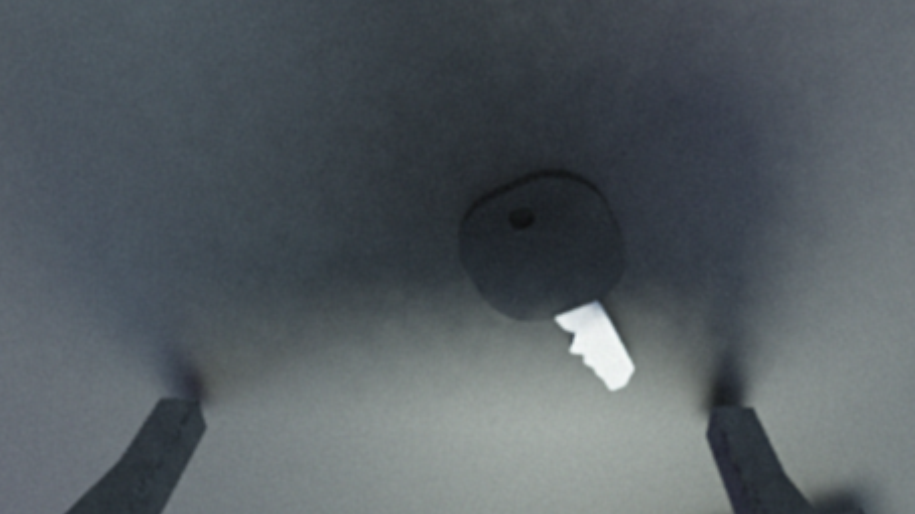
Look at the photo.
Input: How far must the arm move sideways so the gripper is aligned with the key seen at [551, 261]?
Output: 0.6in right
